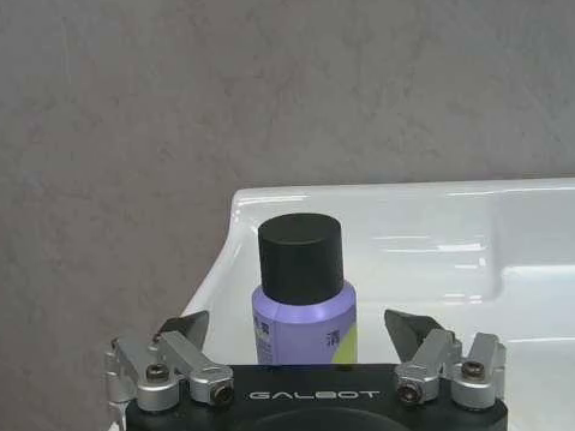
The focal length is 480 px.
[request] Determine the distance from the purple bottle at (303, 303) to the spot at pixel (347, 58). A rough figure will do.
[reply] 262 millimetres.
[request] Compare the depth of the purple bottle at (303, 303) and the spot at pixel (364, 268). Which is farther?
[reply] The spot at pixel (364, 268).
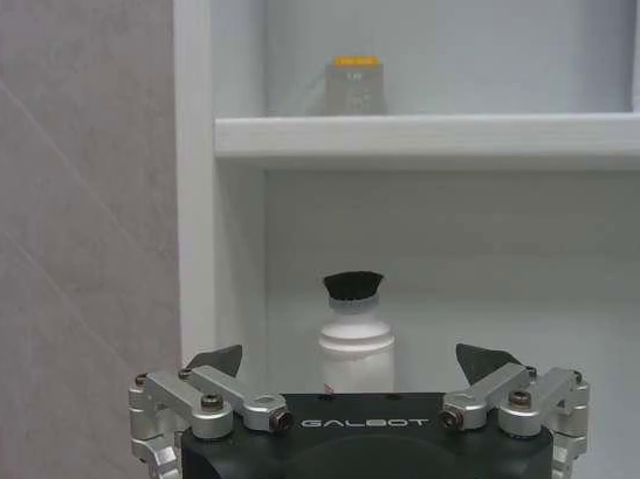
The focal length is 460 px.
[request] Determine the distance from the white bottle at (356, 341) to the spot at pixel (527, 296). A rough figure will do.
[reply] 122 millimetres.
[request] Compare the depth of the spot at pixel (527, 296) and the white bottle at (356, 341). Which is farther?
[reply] The spot at pixel (527, 296).
